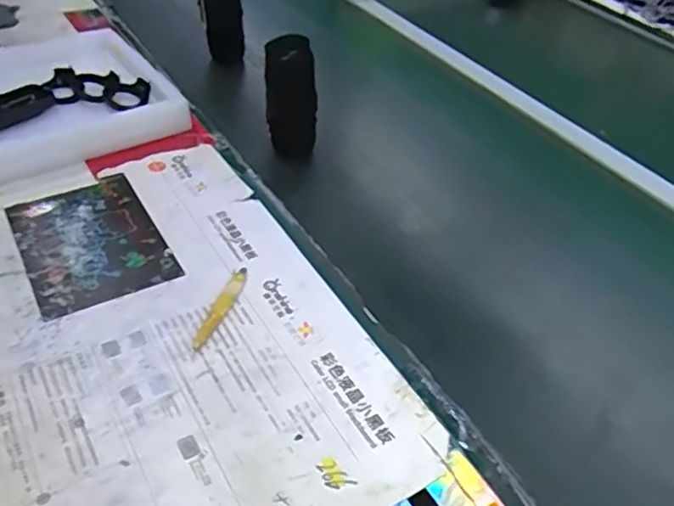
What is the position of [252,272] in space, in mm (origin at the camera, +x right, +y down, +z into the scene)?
(-94, 21, 659)

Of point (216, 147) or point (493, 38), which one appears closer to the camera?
point (216, 147)

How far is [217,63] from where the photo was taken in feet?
3.54

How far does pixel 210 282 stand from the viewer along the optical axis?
2.093 ft

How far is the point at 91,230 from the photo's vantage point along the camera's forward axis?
2.266ft

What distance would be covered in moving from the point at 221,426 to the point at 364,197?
0.41 meters

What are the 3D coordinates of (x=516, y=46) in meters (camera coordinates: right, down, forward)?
(0.476, -0.548, 1.578)

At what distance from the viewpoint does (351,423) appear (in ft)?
1.74

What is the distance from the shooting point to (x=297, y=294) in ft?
2.10

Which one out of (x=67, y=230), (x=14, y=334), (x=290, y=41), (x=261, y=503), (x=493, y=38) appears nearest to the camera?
(x=261, y=503)

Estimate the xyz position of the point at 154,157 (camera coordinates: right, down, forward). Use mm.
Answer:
(-247, -130, 807)

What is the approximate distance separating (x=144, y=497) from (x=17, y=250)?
34.3 centimetres

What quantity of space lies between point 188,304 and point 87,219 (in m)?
0.19

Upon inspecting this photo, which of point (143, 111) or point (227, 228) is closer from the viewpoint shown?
point (227, 228)

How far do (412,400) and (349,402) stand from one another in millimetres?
59

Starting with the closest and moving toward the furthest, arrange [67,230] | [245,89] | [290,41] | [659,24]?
1. [67,230]
2. [290,41]
3. [245,89]
4. [659,24]

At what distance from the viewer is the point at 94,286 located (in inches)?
24.65

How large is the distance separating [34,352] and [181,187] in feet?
0.94

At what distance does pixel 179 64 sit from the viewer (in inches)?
43.04

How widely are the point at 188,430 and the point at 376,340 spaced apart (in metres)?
0.20

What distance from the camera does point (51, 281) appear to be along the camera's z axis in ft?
2.05

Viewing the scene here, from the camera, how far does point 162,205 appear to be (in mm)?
733

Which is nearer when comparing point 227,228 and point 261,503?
point 261,503
